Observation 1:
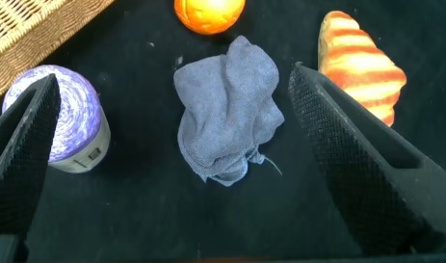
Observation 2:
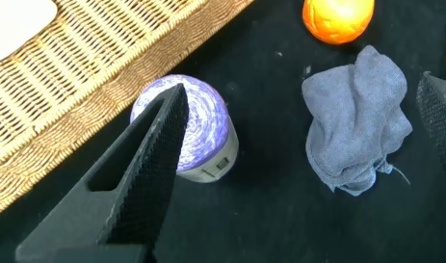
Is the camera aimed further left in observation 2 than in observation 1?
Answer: yes
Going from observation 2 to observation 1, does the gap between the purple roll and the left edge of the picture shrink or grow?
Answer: shrink
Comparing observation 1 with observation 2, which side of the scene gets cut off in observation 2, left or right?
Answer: right
